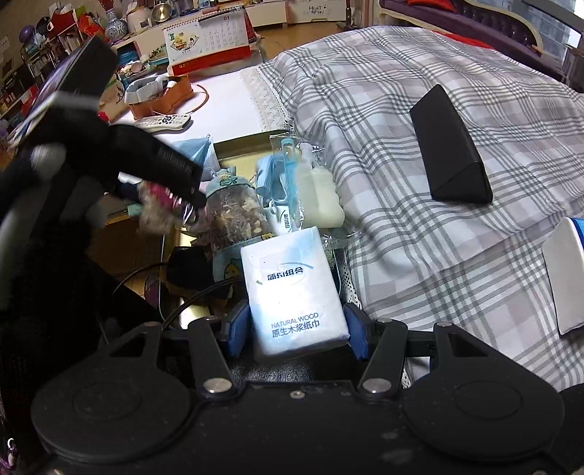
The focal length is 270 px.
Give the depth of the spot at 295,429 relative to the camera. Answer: About 4.4 centimeters.
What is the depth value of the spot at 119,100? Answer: About 59.7 centimeters.
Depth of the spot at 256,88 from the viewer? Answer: About 58.5 centimeters.
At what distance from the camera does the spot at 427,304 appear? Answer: About 21.4 centimeters.
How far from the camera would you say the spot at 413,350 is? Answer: About 8.3 centimeters.
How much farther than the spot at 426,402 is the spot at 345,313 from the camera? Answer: About 8.1 centimeters.
